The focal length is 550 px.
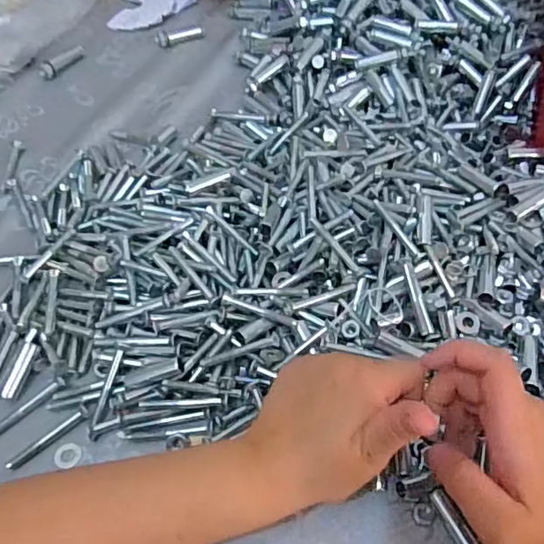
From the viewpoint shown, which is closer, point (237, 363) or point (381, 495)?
point (381, 495)

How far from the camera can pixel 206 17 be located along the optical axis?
0.67m

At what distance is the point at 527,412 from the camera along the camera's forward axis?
0.809ft

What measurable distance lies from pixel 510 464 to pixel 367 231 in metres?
0.21

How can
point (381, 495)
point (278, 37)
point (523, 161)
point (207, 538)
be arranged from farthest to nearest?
1. point (278, 37)
2. point (523, 161)
3. point (381, 495)
4. point (207, 538)

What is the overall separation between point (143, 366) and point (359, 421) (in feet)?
0.55

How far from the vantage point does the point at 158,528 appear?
0.27m

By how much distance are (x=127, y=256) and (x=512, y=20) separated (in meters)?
0.44

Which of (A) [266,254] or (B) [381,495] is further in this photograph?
(A) [266,254]

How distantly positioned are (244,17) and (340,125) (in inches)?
9.56

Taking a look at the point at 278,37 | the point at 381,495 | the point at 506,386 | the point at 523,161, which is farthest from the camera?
the point at 278,37

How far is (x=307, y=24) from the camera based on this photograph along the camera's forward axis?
58.4cm

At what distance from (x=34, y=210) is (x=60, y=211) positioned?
0.02m

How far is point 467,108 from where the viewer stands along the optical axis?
1.745ft

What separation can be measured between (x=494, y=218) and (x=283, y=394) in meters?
0.21

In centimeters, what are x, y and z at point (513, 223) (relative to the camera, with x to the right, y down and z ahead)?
(17.7, -3.5, 38.8)

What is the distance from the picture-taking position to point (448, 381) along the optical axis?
0.28 metres

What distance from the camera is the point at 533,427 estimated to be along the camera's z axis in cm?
24.6

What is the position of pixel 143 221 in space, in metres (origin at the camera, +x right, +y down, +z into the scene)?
(-0.099, -0.038, 0.449)

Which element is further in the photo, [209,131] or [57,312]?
[209,131]

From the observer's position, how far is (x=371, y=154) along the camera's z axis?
0.46m

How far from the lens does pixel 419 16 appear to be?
546mm

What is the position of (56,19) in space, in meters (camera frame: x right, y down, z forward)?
(-0.213, -0.251, 0.601)
